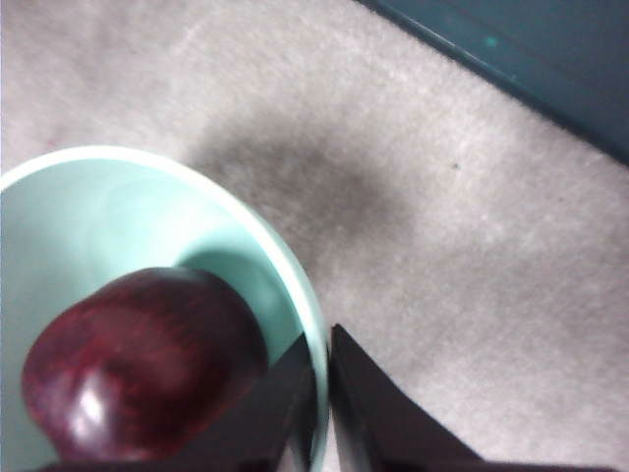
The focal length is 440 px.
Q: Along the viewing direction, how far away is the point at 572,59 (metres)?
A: 0.137
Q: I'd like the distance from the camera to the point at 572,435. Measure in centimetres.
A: 14.4
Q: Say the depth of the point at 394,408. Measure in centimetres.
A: 8.0
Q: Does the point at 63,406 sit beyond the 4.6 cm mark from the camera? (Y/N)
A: Y.
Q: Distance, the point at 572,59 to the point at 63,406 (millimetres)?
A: 170
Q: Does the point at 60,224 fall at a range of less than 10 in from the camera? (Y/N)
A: Y.
